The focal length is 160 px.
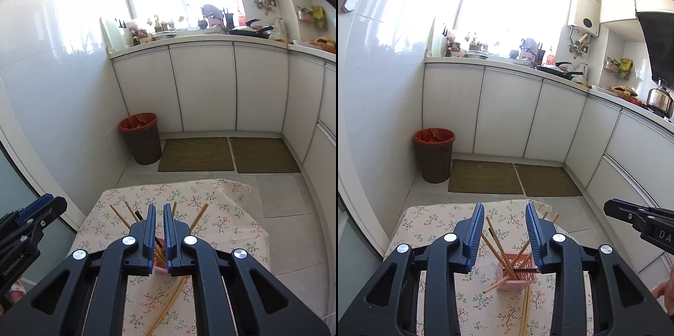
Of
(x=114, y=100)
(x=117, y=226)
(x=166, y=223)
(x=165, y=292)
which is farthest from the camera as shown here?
(x=114, y=100)

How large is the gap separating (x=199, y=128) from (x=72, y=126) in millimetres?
867

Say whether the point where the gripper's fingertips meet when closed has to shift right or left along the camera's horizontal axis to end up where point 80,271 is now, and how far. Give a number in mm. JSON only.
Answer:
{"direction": "left", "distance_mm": 32}

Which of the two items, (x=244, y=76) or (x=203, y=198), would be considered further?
(x=244, y=76)

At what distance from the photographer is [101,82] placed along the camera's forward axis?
801 mm

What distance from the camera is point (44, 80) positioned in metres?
0.42

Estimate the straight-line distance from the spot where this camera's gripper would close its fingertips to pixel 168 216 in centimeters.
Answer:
2.7

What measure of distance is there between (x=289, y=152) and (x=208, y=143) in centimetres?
66.2

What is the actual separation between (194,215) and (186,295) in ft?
0.80

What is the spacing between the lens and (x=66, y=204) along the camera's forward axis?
142 millimetres

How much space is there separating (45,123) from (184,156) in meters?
0.89

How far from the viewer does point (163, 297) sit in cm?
30.1

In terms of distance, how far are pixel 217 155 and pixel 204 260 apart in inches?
41.65

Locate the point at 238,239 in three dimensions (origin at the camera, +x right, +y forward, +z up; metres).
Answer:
(0.200, 0.386, -0.198)

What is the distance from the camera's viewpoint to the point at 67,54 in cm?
49.6

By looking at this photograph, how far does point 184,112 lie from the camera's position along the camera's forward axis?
1.08 meters

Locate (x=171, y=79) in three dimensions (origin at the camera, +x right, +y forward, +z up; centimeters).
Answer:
(3.1, 92.6, 58.2)

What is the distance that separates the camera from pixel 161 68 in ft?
2.90

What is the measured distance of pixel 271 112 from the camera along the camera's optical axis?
3.062 feet

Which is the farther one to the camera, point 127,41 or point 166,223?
point 127,41

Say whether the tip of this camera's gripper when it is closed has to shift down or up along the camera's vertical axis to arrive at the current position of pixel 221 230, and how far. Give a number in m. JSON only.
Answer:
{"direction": "down", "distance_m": 0.143}

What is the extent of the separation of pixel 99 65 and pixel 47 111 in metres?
0.49

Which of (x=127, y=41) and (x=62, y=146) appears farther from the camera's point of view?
(x=127, y=41)

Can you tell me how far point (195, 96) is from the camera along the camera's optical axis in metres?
0.98

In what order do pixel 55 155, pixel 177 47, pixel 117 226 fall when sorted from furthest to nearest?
pixel 177 47 > pixel 55 155 > pixel 117 226

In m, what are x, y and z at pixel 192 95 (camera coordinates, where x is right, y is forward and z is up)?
(0.170, 0.985, 0.486)

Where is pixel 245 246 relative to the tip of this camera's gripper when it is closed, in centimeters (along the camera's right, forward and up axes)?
(22.2, 23.6, -17.5)
